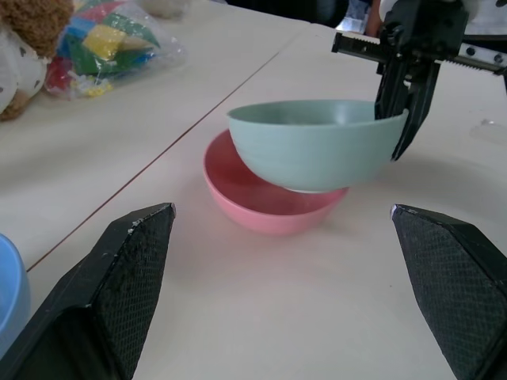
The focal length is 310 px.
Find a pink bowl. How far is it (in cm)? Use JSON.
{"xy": [286, 217], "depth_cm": 20.8}
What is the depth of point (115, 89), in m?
0.407
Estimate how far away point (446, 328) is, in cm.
7.3
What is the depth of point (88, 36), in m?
0.393
